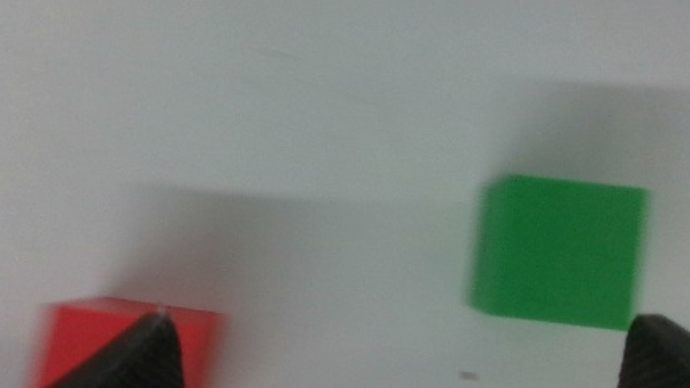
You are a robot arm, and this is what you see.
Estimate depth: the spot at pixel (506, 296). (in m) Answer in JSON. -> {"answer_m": 0.243}
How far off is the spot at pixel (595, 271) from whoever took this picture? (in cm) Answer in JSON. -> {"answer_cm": 24.3}
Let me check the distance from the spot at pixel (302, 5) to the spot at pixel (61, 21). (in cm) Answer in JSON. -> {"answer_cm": 10.3}
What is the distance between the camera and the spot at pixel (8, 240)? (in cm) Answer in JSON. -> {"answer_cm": 29.1}
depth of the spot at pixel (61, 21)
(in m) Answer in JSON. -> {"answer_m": 0.306}
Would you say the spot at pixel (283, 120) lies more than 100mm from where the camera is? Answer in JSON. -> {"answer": true}
